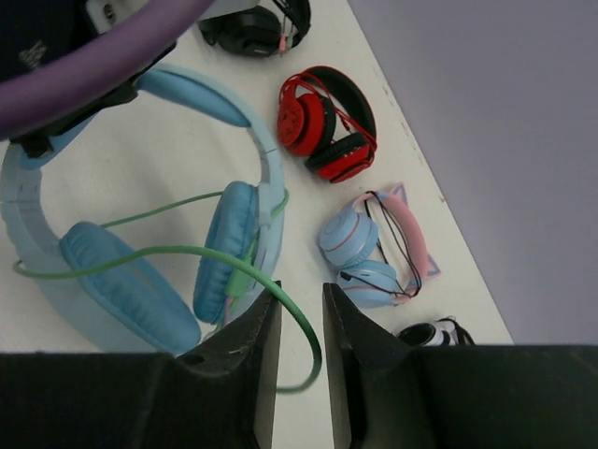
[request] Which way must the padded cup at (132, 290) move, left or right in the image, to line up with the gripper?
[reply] right
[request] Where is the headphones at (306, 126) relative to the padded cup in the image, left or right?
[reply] right
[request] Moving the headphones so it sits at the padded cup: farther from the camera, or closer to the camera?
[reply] closer
